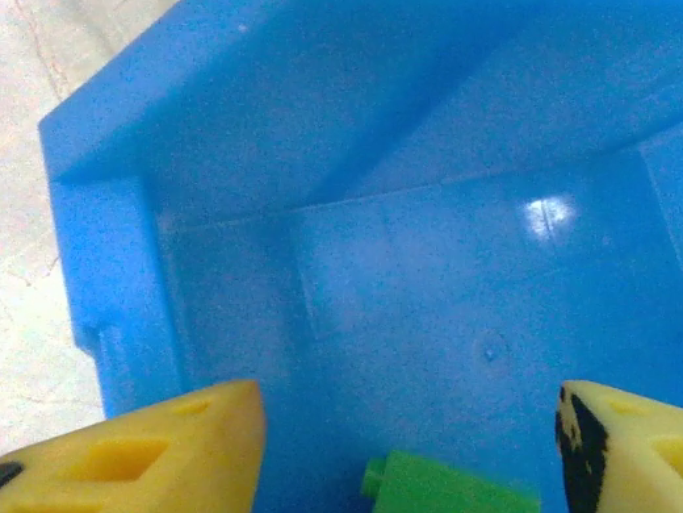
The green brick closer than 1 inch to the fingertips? no
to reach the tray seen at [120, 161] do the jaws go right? no
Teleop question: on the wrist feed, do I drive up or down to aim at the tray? up
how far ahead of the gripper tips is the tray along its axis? about 0.6 inches
